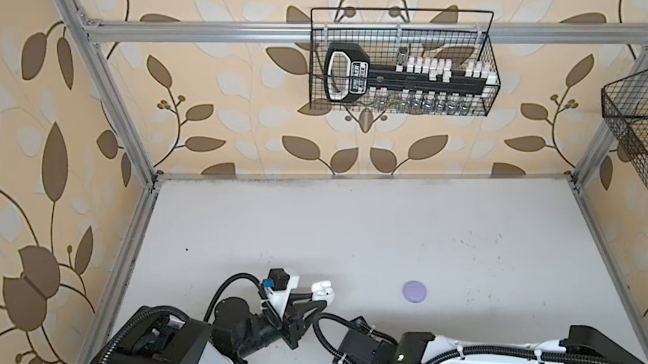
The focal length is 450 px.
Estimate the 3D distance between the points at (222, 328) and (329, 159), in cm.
63.9
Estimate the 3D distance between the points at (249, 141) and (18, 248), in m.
0.564
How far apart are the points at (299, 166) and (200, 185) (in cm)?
27.1
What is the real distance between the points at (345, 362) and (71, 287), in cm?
63.2
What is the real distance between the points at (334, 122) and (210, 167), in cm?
37.2
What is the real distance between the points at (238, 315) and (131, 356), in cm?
23.3
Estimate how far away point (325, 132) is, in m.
1.150
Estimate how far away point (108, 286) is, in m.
1.073
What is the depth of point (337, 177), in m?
1.254
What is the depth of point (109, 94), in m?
1.042
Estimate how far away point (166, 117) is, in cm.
111.9
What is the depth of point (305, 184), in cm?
121.9
